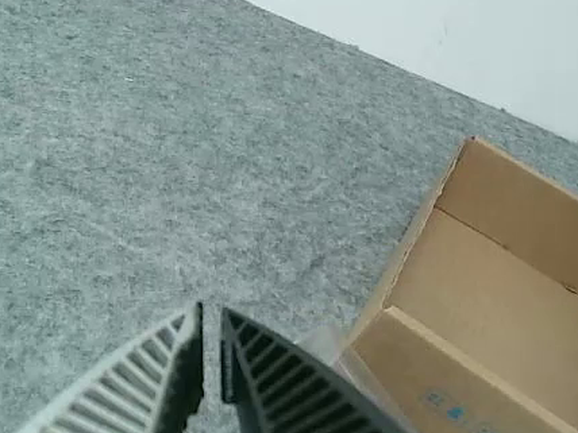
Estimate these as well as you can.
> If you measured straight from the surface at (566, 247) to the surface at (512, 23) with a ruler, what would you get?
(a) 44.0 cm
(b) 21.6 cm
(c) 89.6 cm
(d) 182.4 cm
b
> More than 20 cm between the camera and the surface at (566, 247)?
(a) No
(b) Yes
b
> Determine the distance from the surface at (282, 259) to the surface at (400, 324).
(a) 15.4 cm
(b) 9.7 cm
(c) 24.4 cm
b
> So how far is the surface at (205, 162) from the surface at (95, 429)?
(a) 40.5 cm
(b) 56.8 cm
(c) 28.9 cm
c
